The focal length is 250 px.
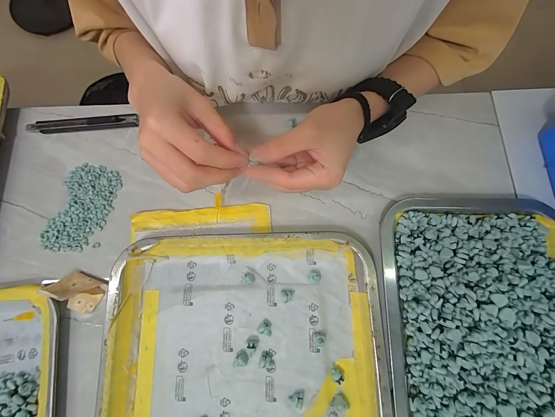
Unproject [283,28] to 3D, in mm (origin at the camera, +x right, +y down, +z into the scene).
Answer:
(5, -136, 190)

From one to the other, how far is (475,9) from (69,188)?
459 mm

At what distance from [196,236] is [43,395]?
0.208m

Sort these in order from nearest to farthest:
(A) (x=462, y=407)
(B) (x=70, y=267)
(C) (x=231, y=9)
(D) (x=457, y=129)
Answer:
(C) (x=231, y=9) → (A) (x=462, y=407) → (B) (x=70, y=267) → (D) (x=457, y=129)

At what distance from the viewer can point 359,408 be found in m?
0.245

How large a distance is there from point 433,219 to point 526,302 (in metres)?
0.107

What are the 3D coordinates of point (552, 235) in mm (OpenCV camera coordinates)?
(288, 28, 263)

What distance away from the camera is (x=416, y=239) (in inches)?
10.30

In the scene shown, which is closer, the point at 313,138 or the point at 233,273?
the point at 313,138

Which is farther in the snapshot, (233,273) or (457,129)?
(457,129)

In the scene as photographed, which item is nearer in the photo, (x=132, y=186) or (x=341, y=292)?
(x=341, y=292)

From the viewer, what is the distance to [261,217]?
284mm

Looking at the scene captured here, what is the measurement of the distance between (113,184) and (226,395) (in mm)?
258

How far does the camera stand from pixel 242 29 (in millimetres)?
194

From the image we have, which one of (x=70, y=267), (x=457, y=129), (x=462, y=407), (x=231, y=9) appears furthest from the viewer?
(x=457, y=129)

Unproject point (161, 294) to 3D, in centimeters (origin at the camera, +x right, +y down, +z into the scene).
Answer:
(-12.2, 9.1, 26.5)

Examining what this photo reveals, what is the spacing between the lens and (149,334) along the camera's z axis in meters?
0.257

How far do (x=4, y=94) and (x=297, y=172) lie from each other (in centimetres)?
37.8

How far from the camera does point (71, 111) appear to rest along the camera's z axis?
31.8 centimetres

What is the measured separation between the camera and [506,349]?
22.0cm

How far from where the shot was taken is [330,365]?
25.4cm

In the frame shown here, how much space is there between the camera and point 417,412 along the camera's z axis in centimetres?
23.7

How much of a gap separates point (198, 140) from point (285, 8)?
112 millimetres
